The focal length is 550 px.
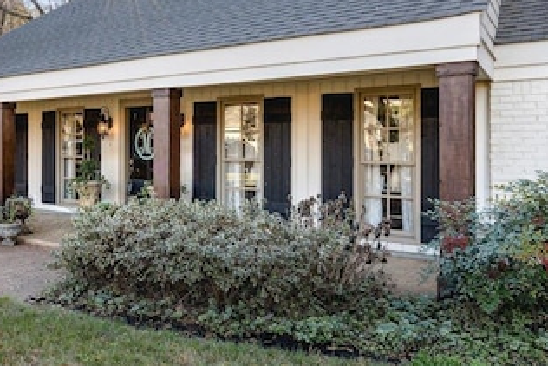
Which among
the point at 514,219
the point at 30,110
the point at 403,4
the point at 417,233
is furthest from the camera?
the point at 30,110

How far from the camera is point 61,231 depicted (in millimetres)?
8455

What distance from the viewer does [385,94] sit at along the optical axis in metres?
7.68

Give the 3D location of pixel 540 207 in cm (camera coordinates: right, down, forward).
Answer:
(204, 17, 484)

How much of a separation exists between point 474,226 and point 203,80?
3.57m

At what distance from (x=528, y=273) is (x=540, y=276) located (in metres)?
0.14

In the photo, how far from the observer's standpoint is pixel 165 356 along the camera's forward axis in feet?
12.8

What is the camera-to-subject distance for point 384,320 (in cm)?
493

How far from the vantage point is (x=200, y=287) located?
514cm

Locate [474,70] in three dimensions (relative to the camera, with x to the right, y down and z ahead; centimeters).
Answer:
(178, -105, 538)

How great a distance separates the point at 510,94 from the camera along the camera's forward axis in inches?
263

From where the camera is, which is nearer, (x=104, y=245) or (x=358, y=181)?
(x=104, y=245)

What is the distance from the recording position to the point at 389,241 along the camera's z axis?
7.73 m

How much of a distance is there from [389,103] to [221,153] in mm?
2689

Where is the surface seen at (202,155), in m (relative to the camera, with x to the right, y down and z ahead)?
(-1.20, -0.46, 8.96)

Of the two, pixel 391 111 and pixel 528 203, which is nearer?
pixel 528 203

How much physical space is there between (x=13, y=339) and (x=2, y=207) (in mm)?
5099

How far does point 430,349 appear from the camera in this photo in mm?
4371

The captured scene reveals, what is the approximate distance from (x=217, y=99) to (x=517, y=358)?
18.7 ft

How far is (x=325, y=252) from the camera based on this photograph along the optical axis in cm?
498

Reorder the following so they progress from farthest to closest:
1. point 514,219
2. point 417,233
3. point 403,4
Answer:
point 417,233 → point 403,4 → point 514,219

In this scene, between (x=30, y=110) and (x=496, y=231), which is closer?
(x=496, y=231)

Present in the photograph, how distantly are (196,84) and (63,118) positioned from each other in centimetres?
490
